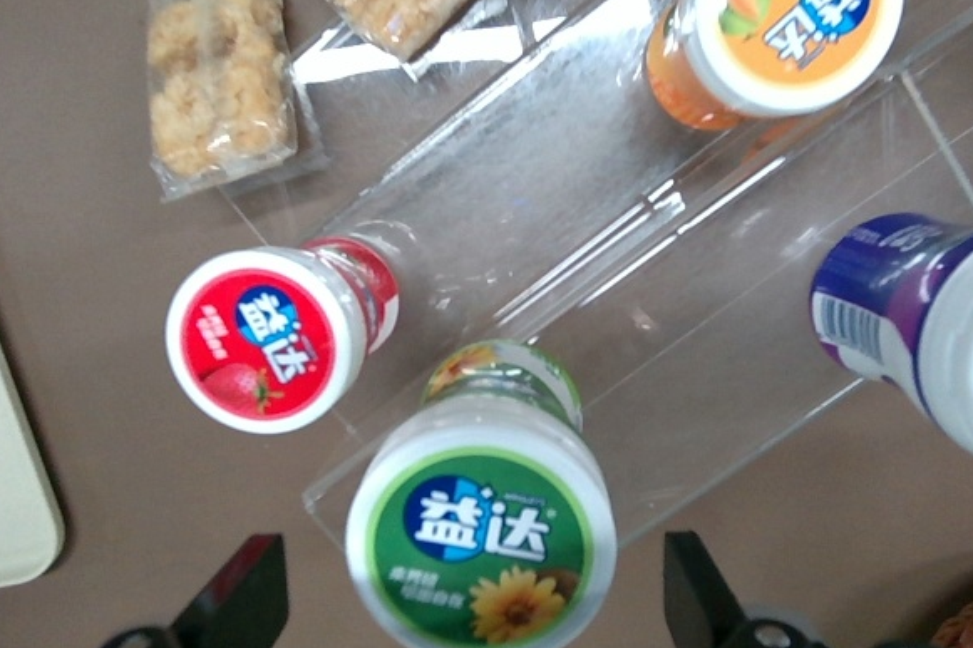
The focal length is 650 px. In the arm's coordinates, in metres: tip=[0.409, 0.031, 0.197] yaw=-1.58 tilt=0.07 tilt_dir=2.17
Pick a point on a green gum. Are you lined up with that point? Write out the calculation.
Green gum: pixel (483, 529)
Spot straight below the gripper: (481, 539)
Offset right in the image ≈ 0.005 m
Offset up in the image ≈ 0.016 m
Image right, in the arm's axes = (cos(yaw), sin(yaw)) = (cos(-1.58), sin(-1.58)) = (-0.009, -1.000)
Image up, in the arm's axes = (-sin(yaw), cos(yaw)) = (1.000, -0.009)
Move = offset right · image right + offset up · image up = 0.005 · (-0.009, -1.000) + 0.016 · (1.000, -0.009) = (0.016, -0.005) m
New position = tip + move = (0.409, 0.031) + (0.016, -0.005) = (0.425, 0.026) m
Length of the move = √(0.016² + (-0.005)²) = 0.017 m
Lined up (within 0.02 m)? 0.017 < 0.02, so yes
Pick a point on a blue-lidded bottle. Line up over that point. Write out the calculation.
Blue-lidded bottle: pixel (967, 332)
Spot straight below the gripper: (481, 539)
Offset right in the image ≈ 0.100 m
Offset up in the image ≈ 0.053 m
Image right, in the arm's axes = (cos(yaw), sin(yaw)) = (cos(-1.58), sin(-1.58)) = (-0.009, -1.000)
Image up, in the arm's axes = (-sin(yaw), cos(yaw)) = (1.000, -0.009)
Move = offset right · image right + offset up · image up = 0.100 · (-0.009, -1.000) + 0.053 · (1.000, -0.009) = (0.052, -0.100) m
New position = tip + move = (0.409, 0.031) + (0.052, -0.100) = (0.461, -0.069) m
Length of the move = √(0.052² + (-0.100)²) = 0.113 m
Already lined up (within 0.02 m)? 0.113 ≥ 0.02, so no
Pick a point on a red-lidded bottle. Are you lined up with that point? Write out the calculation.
Red-lidded bottle: pixel (267, 335)
Spot straight below the gripper: (481, 539)
Offset right in the image ≈ -0.063 m
Offset up in the image ≈ 0.044 m
Image right, in the arm's axes = (cos(yaw), sin(yaw)) = (cos(-1.58), sin(-1.58)) = (-0.009, -1.000)
Image up, in the arm's axes = (-sin(yaw), cos(yaw)) = (1.000, -0.009)
Move = offset right · image right + offset up · image up = -0.063 · (-0.009, -1.000) + 0.044 · (1.000, -0.009) = (0.045, 0.063) m
New position = tip + move = (0.409, 0.031) + (0.045, 0.063) = (0.454, 0.094) m
Length of the move = √(0.045² + 0.063²) = 0.077 m
Lined up (within 0.02 m)? 0.077 ≥ 0.02, so no
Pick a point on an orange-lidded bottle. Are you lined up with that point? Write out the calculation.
Orange-lidded bottle: pixel (784, 17)
Spot straight below the gripper: (481, 539)
Offset right in the image ≈ 0.080 m
Offset up in the image ≈ 0.126 m
Image right, in the arm's axes = (cos(yaw), sin(yaw)) = (cos(-1.58), sin(-1.58)) = (-0.009, -1.000)
Image up, in the arm's axes = (-sin(yaw), cos(yaw)) = (1.000, -0.009)
Move = offset right · image right + offset up · image up = 0.080 · (-0.009, -1.000) + 0.126 · (1.000, -0.009) = (0.125, -0.081) m
New position = tip + move = (0.409, 0.031) + (0.125, -0.081) = (0.534, -0.050) m
Length of the move = √(0.125² + (-0.081)²) = 0.149 m
Lined up (within 0.02 m)? 0.149 ≥ 0.02, so no
